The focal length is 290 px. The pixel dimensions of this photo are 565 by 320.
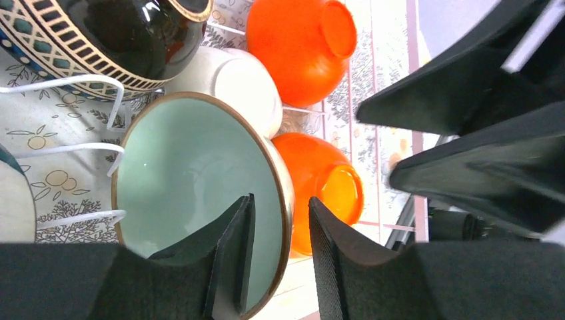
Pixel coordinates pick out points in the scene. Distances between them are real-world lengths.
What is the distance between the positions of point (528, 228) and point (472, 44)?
10.1 centimetres

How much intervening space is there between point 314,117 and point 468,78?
17.8 cm

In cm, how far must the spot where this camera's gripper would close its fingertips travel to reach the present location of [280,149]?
9.3

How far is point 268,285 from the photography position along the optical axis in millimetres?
129

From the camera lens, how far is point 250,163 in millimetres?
159

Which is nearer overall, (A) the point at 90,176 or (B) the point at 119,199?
(B) the point at 119,199

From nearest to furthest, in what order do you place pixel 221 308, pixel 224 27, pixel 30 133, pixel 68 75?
1. pixel 221 308
2. pixel 68 75
3. pixel 30 133
4. pixel 224 27

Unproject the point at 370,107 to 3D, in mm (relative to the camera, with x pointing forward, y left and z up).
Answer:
(178, -54, 34)

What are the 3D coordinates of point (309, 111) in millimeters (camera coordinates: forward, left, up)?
(322, -29, 58)

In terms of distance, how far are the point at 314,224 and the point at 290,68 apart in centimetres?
16.1

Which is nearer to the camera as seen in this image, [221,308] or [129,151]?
[221,308]

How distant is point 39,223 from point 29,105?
0.234 feet

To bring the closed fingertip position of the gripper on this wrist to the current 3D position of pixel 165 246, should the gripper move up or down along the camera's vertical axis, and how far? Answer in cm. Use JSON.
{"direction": "down", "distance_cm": 3.2}

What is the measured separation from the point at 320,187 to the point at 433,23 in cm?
49.3

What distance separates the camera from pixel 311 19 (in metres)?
0.22

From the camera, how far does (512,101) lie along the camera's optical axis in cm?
16.3

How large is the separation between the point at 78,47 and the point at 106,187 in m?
0.12

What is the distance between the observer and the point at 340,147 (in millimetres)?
357

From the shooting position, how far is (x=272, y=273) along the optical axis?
12.9 cm

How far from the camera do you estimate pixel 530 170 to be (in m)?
0.13

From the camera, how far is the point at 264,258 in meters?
0.14

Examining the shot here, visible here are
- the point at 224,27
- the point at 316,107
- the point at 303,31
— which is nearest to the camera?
the point at 303,31

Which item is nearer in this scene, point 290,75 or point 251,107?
point 251,107

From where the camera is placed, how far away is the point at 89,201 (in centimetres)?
19.0

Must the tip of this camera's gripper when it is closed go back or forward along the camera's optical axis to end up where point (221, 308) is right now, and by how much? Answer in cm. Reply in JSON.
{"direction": "back", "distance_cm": 7.9}

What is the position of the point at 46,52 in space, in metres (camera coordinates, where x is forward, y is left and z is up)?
(0.109, 0.092, 0.043)

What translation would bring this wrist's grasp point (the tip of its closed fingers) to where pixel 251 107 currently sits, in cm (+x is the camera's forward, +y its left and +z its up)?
(4.7, 2.0, 5.6)
